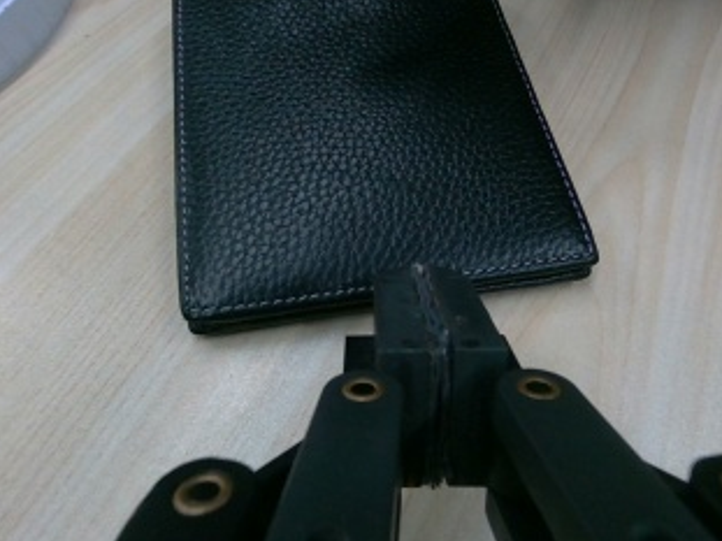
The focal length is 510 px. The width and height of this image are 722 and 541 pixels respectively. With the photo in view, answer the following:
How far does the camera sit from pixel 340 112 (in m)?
0.132

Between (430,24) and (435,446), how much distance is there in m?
0.123

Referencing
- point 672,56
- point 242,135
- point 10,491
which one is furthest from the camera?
point 672,56

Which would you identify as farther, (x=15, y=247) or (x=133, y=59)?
(x=133, y=59)

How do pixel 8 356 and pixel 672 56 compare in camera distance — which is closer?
pixel 8 356

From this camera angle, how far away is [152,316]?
0.402ft

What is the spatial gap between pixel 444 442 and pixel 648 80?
145mm

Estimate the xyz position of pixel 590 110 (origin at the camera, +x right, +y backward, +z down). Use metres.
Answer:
(0.071, -0.152, -0.049)

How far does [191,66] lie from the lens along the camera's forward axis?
0.138m

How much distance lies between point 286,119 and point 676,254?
0.353 ft

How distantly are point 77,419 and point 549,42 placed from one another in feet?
0.574

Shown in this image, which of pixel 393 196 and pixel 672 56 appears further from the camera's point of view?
pixel 672 56

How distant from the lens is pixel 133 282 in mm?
127

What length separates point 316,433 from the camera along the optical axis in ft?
0.198

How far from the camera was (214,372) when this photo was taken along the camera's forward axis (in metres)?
0.116

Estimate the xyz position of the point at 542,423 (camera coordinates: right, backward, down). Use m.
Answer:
(0.022, -0.061, 0.019)

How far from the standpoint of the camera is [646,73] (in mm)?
159

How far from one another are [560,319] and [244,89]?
10.1 cm

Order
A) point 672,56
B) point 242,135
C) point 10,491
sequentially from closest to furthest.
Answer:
point 10,491
point 242,135
point 672,56

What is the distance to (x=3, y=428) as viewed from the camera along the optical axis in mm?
111

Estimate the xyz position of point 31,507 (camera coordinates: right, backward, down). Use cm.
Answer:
(-6.7, -10.4, 4.8)

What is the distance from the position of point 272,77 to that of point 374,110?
3.0 centimetres

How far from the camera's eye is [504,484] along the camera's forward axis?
70 mm
